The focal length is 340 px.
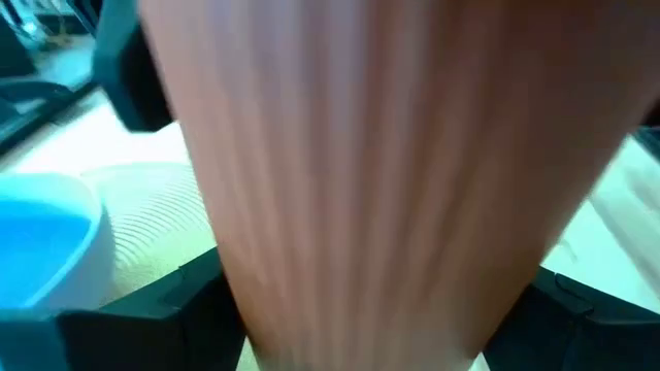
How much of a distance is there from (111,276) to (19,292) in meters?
0.088

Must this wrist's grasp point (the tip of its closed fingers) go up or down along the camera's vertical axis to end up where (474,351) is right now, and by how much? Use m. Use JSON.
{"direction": "down", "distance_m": 0.019}

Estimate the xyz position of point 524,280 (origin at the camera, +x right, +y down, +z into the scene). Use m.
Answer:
(0.037, 0.018, 0.063)

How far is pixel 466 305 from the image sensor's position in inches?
2.47

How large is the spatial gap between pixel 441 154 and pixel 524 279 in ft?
0.119

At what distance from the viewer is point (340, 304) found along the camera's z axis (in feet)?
0.205

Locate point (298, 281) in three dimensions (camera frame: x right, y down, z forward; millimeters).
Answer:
(-6, 17, 61)

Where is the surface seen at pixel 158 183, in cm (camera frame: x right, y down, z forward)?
(-18.4, -0.5, 35.0)

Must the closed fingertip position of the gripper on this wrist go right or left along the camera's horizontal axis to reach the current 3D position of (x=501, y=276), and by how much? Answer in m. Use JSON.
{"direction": "right", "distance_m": 0.020}

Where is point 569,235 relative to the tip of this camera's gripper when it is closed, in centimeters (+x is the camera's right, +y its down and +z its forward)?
(18.9, 2.0, 16.9)

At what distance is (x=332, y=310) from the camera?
64 millimetres

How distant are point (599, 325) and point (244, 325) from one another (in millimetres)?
74

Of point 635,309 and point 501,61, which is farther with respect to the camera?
point 635,309

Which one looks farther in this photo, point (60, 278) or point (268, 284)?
point (60, 278)

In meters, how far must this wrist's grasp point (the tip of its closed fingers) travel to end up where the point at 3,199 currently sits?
0.280

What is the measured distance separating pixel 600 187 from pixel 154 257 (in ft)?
1.369

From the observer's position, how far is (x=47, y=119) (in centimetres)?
45.8

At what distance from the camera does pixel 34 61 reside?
3.079 metres

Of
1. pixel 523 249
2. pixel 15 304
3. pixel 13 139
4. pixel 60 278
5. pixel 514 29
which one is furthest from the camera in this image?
pixel 13 139

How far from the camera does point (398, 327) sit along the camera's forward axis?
6.5 centimetres

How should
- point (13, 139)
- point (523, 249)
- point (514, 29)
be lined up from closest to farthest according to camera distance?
point (514, 29)
point (523, 249)
point (13, 139)

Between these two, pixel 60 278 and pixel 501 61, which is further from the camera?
pixel 60 278

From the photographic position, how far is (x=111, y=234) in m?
0.214

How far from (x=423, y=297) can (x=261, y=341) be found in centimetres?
4.3

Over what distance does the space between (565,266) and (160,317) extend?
293 mm

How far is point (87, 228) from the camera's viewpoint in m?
0.249

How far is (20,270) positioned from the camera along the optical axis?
246mm
